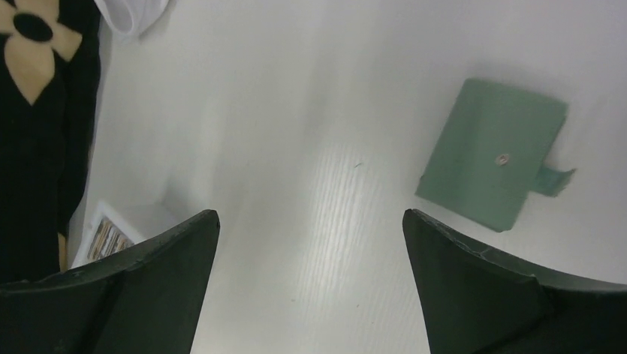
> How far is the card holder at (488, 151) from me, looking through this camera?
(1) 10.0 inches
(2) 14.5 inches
(1) 10.0 inches
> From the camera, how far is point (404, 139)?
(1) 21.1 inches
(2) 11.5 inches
(2) 11.5 inches
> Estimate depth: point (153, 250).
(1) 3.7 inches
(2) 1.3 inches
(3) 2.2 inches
(1) 3.7 inches
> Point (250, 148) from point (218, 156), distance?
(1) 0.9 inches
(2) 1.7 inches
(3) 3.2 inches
(2) 1.7 inches
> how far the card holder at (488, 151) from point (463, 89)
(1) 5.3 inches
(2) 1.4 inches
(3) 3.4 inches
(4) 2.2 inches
(4) 2.2 inches
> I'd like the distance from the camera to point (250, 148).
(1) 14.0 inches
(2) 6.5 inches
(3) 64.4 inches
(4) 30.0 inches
(1) 14.0 inches
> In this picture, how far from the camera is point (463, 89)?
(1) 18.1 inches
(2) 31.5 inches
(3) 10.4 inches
(3) 10.4 inches
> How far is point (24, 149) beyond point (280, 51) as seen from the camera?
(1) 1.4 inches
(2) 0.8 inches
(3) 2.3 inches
(3) 2.3 inches
